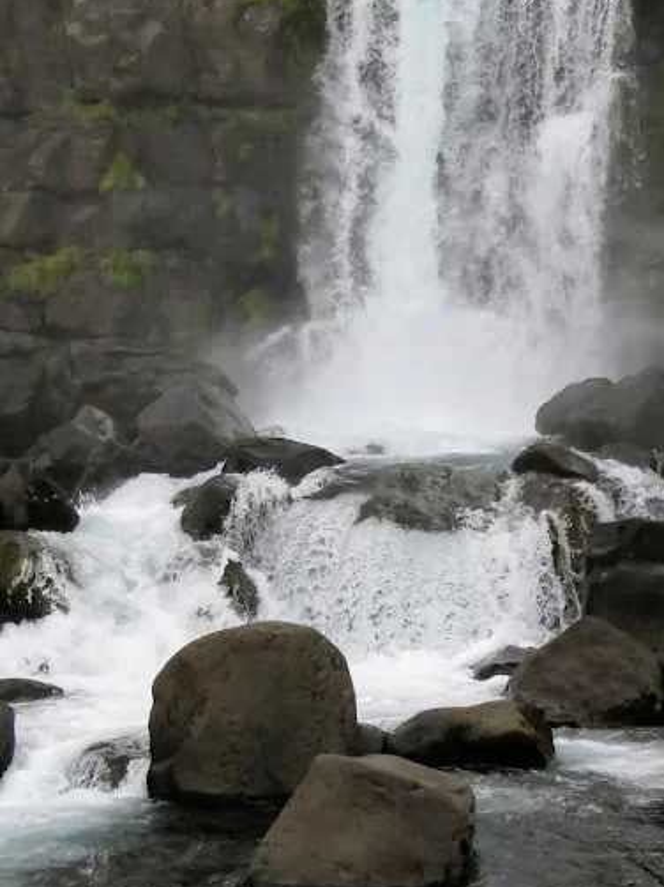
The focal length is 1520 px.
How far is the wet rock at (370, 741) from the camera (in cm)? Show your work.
Endpoints: (353, 739), (386, 739)
Actual size ≈ 30.0 cm
Apparent size = 386 - 353 = 33 px
Distance = focal length · actual size / apparent size = 1520 · 30.0 / 33 = 1381.8 cm
